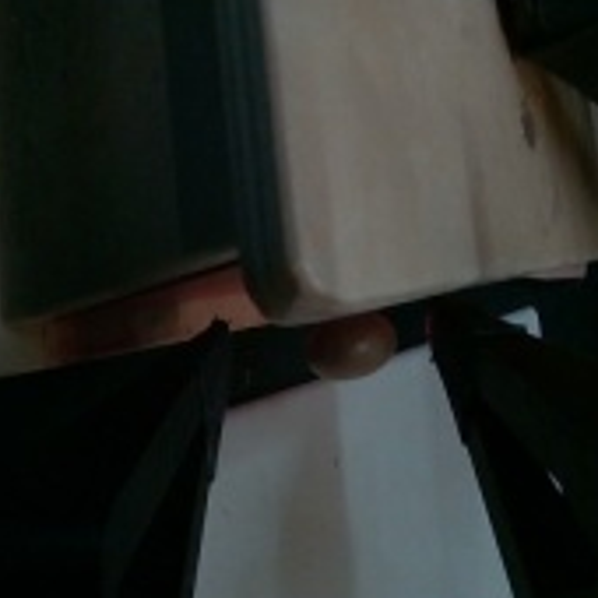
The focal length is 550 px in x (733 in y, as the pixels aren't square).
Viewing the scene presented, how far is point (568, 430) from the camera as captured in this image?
8.3 centimetres

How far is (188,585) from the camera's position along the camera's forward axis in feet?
0.36

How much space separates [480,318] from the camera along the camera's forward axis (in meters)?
0.12

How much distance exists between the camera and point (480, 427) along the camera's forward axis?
0.12 meters

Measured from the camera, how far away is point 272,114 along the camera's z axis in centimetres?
7.7
